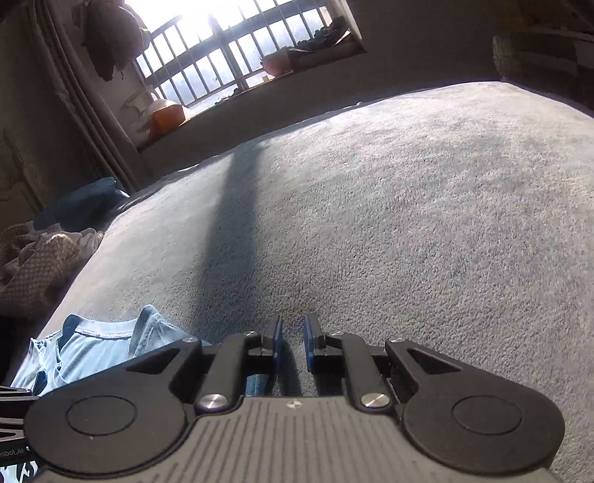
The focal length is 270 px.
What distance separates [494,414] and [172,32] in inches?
97.89

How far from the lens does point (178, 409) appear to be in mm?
50

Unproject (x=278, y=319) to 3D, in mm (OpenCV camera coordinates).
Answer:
(-10, 39, 164)

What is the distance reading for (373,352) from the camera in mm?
84

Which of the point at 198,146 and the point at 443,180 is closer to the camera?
the point at 443,180

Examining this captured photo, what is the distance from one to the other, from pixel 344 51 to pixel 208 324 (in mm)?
1400

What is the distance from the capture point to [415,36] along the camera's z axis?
33.79 inches

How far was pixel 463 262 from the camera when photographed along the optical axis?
14.3 centimetres

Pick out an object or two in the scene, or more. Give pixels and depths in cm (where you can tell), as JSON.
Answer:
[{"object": "orange bag", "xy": [169, 113], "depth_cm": 138.7}, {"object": "barred window", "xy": [230, 55]}, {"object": "T-shirt", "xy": [92, 345], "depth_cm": 23.0}, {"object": "dark blue cloth", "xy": [81, 204], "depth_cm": 71.1}]

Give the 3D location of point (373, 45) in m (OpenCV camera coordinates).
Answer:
(0.345, -0.937, 0.943)

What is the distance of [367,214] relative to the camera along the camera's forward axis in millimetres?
218

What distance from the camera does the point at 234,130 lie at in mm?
1303

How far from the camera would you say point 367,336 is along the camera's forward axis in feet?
0.446

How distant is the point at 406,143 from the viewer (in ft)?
0.971

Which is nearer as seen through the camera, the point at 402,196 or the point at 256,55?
the point at 402,196

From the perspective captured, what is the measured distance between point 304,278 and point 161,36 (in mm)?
2423

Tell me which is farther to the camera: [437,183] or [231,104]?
[231,104]

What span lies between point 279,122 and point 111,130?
39.91 inches
